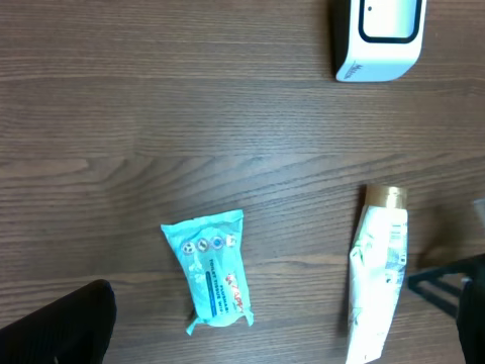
> Is 20 cm more than the distance from the fingertips to the tube at x=379, y=248?
No
> Quick one: fingertip distance to the teal packet at x=204, y=238? No need to be exact. Use a full sentence.
Measured from the fingertips, the teal packet at x=204, y=238 is 27 cm away.
